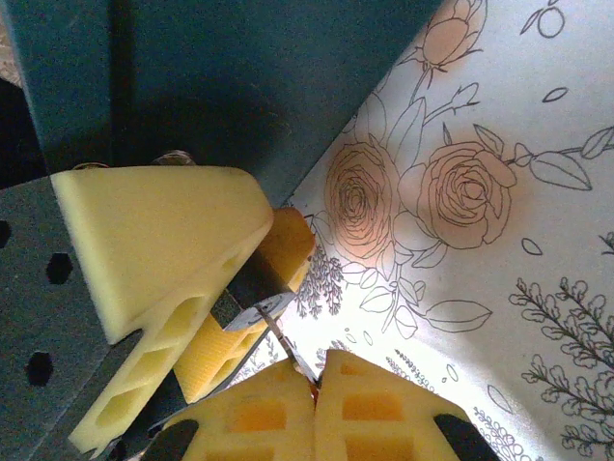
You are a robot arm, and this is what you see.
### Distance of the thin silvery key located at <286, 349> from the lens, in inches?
3.7 inches

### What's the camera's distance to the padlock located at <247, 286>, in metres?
0.091 metres

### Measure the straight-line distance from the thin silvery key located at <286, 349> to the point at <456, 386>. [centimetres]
4.6 centimetres

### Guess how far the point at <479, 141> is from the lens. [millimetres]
85 millimetres

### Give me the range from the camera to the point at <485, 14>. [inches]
3.2 inches

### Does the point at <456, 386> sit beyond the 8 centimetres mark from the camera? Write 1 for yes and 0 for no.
1

